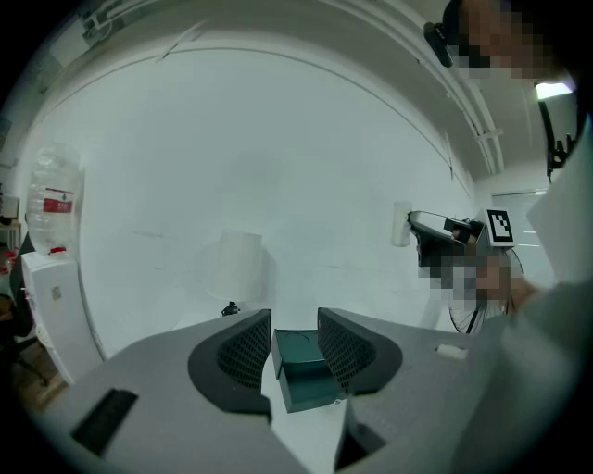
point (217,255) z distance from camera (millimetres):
448
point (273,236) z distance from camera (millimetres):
497
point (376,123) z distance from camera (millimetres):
610
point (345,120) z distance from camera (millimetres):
555
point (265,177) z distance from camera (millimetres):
479
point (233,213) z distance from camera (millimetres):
457
